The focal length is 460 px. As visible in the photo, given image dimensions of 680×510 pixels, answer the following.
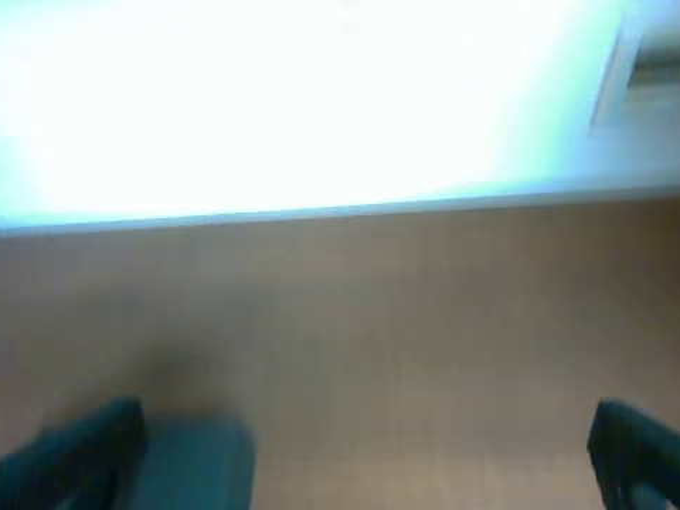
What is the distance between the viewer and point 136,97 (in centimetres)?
65.0

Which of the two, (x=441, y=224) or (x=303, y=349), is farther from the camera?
(x=441, y=224)

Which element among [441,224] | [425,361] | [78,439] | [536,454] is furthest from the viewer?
[441,224]

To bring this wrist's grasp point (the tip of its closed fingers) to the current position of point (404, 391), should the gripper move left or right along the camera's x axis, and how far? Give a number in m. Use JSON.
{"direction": "right", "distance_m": 0.071}

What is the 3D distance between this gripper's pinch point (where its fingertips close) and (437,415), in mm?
462

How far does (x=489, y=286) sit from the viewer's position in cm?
62.9

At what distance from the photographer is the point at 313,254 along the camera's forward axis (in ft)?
2.316

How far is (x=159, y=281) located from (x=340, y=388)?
330 millimetres

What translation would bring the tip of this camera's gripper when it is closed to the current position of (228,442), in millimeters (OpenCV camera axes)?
(-110, 144, 348)

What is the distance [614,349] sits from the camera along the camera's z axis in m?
0.547

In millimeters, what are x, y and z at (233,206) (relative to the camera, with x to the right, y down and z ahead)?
(-181, -83, 796)

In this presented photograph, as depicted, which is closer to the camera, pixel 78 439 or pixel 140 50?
pixel 78 439

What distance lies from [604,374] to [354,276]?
1.123 feet

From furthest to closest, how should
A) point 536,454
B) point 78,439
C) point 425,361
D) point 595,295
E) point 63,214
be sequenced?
point 63,214 > point 595,295 > point 425,361 > point 536,454 > point 78,439

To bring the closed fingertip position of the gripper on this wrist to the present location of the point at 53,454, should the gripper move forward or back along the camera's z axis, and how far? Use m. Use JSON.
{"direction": "back", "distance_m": 0.023}

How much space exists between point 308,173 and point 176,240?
23.8 centimetres

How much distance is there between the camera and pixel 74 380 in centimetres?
60.5

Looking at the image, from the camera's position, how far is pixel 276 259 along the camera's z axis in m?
0.705

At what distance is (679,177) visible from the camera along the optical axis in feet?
2.342

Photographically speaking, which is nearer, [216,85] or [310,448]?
[310,448]

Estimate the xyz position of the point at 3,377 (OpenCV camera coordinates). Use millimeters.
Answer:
(-436, 159, 619)

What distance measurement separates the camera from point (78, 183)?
2.504 feet

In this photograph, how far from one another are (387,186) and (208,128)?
0.289m

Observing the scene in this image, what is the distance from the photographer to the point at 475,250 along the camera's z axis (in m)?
0.676

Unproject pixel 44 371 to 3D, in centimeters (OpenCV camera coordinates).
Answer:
(-38.4, 15.2, 61.8)

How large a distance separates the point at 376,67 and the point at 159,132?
13.08 inches

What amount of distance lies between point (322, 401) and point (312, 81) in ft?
1.370
